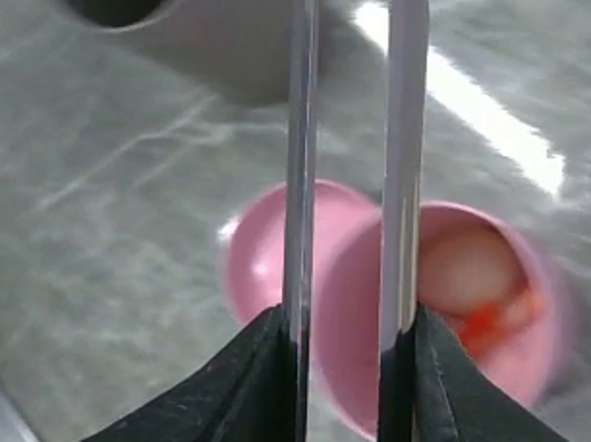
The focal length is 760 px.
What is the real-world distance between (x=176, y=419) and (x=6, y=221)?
1.847 feet

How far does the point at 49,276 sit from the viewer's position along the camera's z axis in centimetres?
59.2

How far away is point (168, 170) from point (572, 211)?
0.925 feet

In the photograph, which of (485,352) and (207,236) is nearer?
(485,352)

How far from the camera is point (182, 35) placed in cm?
40.0

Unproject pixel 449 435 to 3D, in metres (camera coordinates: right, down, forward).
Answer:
(0.018, 0.024, 0.085)

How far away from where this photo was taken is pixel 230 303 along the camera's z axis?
1.723 feet

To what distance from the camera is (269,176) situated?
0.52 meters

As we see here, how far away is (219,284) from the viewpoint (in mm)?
530

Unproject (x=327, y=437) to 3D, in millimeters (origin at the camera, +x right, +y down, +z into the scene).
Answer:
(21, 139, 486)

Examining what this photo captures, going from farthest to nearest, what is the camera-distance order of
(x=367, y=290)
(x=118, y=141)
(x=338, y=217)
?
1. (x=118, y=141)
2. (x=338, y=217)
3. (x=367, y=290)

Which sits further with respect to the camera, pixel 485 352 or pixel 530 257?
pixel 485 352

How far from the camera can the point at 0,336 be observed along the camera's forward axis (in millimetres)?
605

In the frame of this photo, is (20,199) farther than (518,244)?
Yes

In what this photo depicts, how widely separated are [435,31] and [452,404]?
42.2cm

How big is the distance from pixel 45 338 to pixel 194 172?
17.2 cm

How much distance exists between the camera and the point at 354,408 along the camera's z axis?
32.8 centimetres

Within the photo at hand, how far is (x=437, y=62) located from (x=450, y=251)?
5.31 inches

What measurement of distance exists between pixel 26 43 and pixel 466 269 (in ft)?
1.34

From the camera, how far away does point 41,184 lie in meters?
0.60

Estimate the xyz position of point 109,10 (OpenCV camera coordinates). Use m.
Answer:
(-0.106, -0.121, 0.449)

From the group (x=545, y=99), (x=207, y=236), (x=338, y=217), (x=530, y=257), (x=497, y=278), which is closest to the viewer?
(x=530, y=257)

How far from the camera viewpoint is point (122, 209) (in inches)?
22.43
